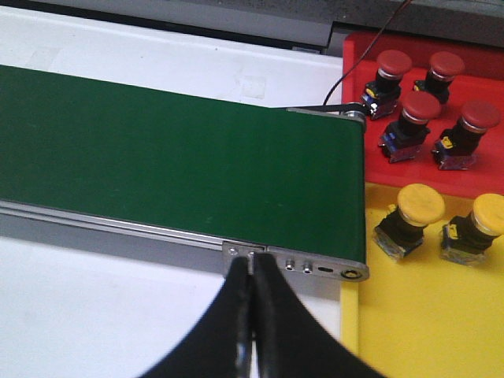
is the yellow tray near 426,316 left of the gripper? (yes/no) no
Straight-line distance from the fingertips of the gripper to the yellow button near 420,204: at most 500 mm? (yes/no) yes
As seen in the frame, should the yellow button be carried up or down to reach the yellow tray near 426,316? down
